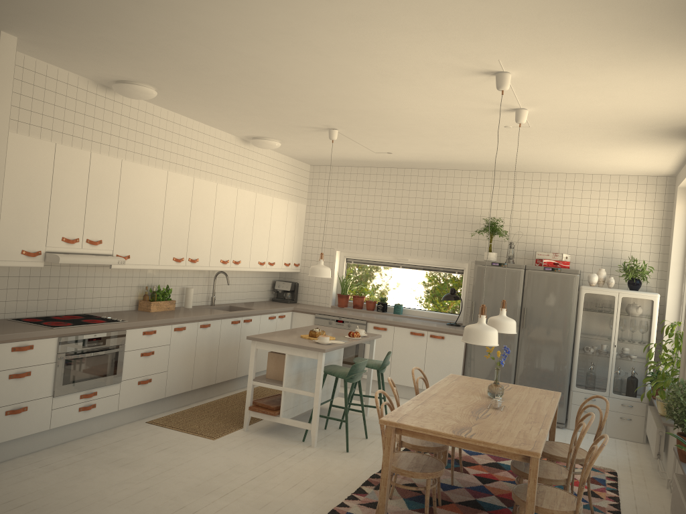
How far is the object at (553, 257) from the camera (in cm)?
684.3
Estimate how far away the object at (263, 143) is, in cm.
677.5
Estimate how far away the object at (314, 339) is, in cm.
566.2
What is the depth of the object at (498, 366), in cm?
429.0
